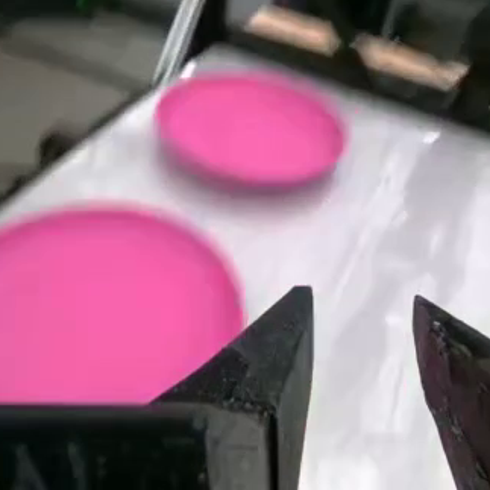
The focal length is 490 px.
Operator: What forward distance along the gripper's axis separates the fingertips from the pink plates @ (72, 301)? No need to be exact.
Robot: 0.20m.
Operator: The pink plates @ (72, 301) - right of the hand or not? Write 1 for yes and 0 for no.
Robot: 0
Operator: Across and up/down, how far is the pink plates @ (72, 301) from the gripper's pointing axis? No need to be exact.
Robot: 0.17m left, 0.12m down.
